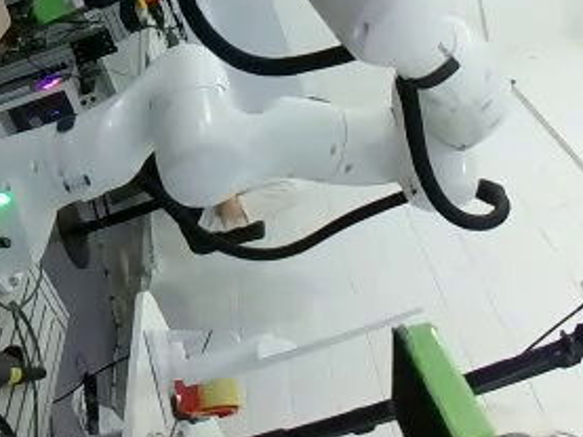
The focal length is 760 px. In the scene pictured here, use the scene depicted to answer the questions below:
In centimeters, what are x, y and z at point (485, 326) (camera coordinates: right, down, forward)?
(84.8, 47.7, 324.8)

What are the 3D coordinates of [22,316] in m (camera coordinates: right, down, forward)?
(-0.379, 0.146, 1.038)

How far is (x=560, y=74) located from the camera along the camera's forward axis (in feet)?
14.828

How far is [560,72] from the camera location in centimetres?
454.5

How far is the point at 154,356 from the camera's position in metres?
1.322

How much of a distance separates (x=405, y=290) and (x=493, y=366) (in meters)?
2.869

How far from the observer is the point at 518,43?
4810mm

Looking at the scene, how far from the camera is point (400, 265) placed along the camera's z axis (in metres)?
3.684

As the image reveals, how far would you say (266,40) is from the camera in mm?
2738

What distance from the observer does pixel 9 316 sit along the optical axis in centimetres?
101.9

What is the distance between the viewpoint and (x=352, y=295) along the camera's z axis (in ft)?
11.888

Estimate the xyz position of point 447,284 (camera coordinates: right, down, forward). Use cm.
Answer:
(72.7, 31.3, 350.5)

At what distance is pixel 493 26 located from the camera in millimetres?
4715
